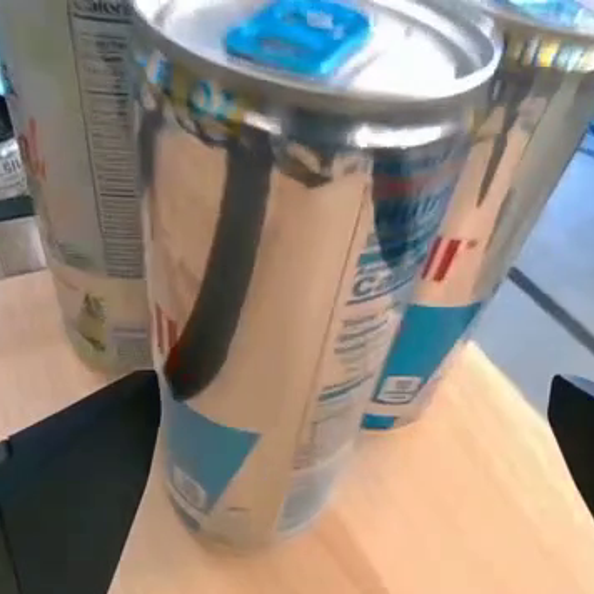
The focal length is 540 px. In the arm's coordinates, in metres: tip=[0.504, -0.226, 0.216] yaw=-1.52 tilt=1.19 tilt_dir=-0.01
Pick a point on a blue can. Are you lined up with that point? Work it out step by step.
Blue can: pixel (276, 269)
Where the gripper would land if it went straight down: (370, 391)
Offset right in the image ~ -0.022 m
Offset up in the image ~ -0.007 m (measured parallel to the ground, though from here the point appears above the landing spot)
Image right, in the arm's axes = (cos(yaw), sin(yaw)) = (cos(-1.52), sin(-1.52)) = (0.051, -0.999)
Image up, in the arm's axes = (-sin(yaw), cos(yaw)) = (0.999, 0.051)
Move = offset right * image right + offset up * image up = -0.022 * (0.051, -0.999) + (-0.007) * (0.999, 0.051) = (-0.008, 0.022) m
Target = tip + move = (0.504, -0.226) + (-0.008, 0.022) = (0.496, -0.204) m
Distance to move = sqrt((-0.008)**2 + 0.022**2) = 0.023 m
Lined up (within 0.02 m)? 0.023 >= 0.02, so no
